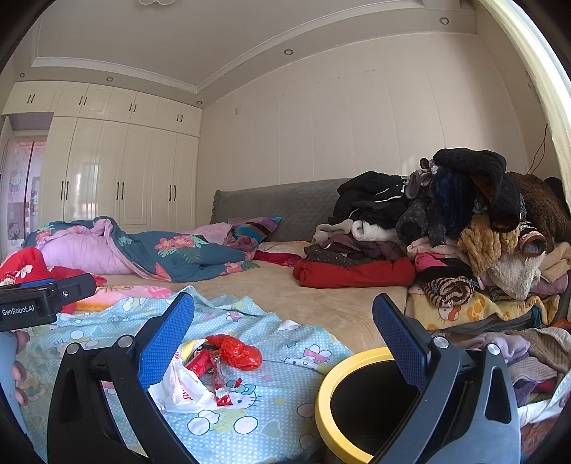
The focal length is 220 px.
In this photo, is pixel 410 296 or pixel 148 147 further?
pixel 148 147

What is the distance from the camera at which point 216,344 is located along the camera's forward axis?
368 millimetres

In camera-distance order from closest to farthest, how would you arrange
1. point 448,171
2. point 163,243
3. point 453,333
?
point 453,333
point 448,171
point 163,243

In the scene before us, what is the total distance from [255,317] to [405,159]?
1587 mm

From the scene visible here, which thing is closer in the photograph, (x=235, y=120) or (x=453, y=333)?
(x=453, y=333)

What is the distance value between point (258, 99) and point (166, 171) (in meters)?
1.59

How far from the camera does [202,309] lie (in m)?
0.56

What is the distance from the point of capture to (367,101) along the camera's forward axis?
1592mm

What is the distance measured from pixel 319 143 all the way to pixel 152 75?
2.43 metres

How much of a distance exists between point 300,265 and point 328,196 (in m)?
0.84

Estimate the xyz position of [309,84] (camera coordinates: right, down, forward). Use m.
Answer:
(0.271, -1.590, 1.914)

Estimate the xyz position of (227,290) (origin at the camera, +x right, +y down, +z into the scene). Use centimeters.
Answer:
(-23.1, 22.6, 85.0)

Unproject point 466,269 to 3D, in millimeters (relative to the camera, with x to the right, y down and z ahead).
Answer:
(707, 136, 623)

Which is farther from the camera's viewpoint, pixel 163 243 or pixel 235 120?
pixel 235 120

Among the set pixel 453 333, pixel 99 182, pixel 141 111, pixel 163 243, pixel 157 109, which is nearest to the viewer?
pixel 453 333

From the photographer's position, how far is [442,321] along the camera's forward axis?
62.0cm

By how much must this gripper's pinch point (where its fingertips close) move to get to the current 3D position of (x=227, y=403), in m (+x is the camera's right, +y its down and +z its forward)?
(-0.081, 0.203, 0.106)

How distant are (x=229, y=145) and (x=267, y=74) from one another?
107.7 cm

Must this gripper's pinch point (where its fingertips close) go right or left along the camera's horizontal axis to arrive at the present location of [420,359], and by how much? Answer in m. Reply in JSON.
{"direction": "right", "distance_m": 0.054}

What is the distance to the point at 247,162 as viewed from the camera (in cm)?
246.0

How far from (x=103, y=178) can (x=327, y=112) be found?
269.4cm

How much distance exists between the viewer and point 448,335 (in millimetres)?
619

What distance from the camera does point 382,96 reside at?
1.50 meters

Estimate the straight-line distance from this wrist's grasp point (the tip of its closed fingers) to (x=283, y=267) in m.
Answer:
1.17

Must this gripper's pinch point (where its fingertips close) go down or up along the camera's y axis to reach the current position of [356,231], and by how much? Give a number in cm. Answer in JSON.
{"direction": "up", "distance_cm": 5.4}

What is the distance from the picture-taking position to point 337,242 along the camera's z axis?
3.245 feet

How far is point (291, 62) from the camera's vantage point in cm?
201.9
